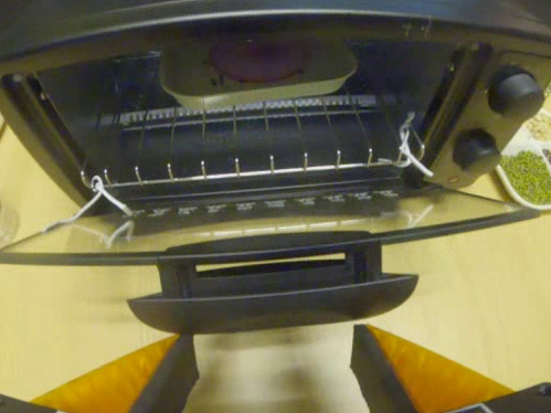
<question>Is it the case that the surface at (x=169, y=394) lies farther from the camera than the surface at (x=223, y=402)? Return JSON.</question>
<answer>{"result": false}</answer>
<question>how far apart the surface at (x=383, y=355) and the surface at (x=169, y=394)
(Unit: millimeters) Return JSON.</question>
<answer>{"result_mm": 80}</answer>
<question>How long would a straight line from the surface at (x=451, y=310) to the surface at (x=145, y=362) be, in millimeters? Return JSON.</question>
<answer>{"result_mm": 207}</answer>
<question>Depth estimate for the surface at (x=383, y=355), please. (Unit: millimeters) Return JSON.</question>
<answer>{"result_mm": 119}</answer>
<question>How far do you reckon the surface at (x=253, y=69) is from the surface at (x=223, y=402), in millimeters? Return JSON.</question>
<answer>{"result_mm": 283}</answer>
<question>Tell me the distance from the camera to the surface at (x=145, y=362). (Unit: millimeters) Return JSON.</question>
<answer>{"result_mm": 118}</answer>
